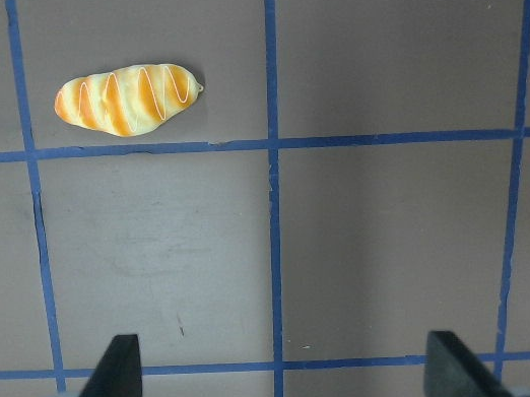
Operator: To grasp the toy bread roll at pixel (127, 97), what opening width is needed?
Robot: 60 millimetres.
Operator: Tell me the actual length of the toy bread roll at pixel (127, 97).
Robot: 135 millimetres.
